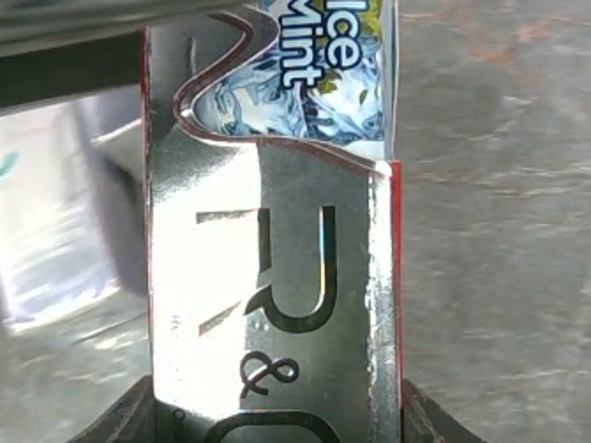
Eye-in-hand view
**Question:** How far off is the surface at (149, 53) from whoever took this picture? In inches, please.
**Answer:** 5.3

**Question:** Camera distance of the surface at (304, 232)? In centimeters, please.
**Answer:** 12.5

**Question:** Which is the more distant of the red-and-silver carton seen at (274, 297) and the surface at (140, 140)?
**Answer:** surface at (140, 140)

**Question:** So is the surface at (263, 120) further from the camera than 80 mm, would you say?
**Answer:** Yes.

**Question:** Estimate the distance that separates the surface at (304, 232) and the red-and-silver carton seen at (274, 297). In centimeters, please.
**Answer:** 1.3

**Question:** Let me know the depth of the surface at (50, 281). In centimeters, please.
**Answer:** 23.9

